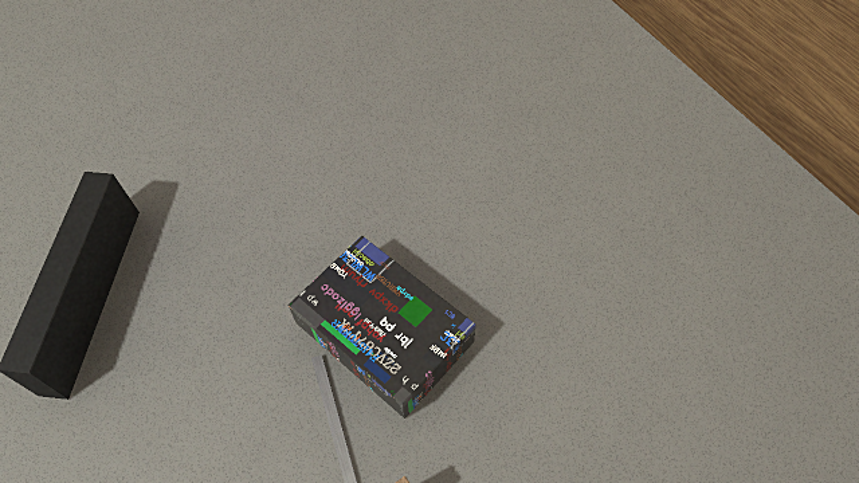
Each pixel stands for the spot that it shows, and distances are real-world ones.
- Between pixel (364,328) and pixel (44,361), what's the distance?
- ~253 millimeters
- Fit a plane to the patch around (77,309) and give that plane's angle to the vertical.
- ~0°
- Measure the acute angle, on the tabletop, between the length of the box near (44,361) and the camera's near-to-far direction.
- ~8°
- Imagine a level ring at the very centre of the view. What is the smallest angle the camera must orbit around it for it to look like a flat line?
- ~60°
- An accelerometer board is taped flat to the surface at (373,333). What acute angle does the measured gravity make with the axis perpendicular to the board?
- ~0°
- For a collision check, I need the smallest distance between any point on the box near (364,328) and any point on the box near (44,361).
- ~177 millimeters
